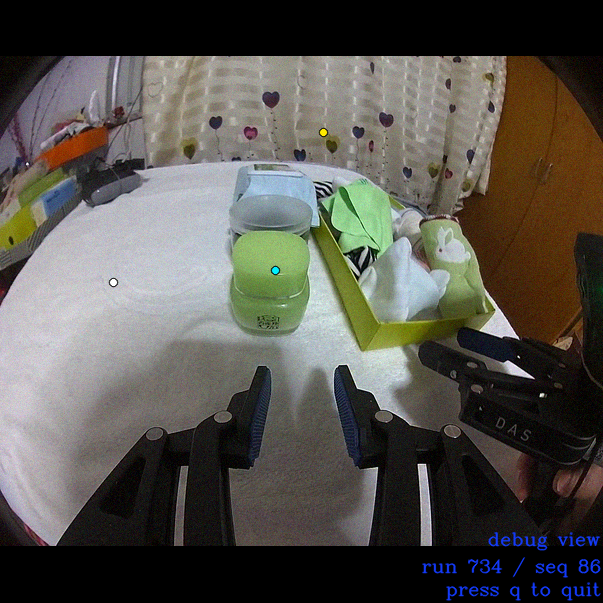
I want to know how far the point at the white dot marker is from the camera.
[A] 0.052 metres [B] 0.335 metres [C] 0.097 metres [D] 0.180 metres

[D]

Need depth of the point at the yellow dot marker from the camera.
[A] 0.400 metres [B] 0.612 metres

[B]

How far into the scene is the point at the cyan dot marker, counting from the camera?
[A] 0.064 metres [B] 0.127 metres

[B]

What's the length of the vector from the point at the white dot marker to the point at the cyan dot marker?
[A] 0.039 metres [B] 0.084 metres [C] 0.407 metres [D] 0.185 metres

[D]

